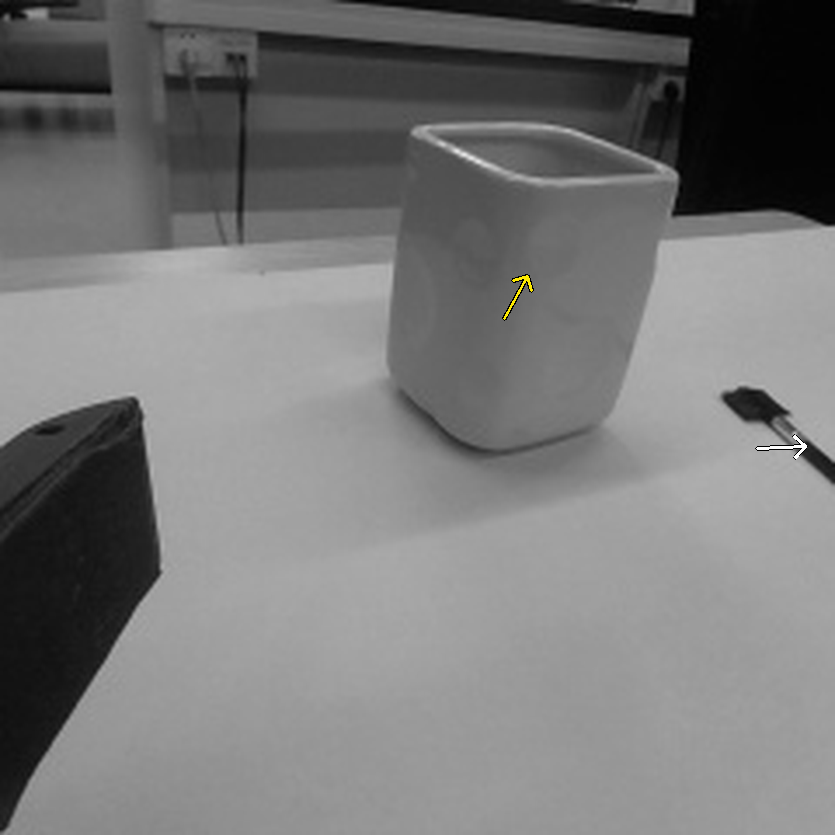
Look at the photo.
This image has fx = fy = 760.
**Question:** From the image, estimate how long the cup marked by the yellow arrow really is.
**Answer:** My estimate is 13.6 cm.

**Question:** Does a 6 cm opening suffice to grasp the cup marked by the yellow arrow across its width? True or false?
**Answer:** False

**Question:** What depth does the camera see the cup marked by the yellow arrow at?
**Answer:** I'd say 25.0 cm.

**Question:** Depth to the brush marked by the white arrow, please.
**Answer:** Depth: 33.2 cm.

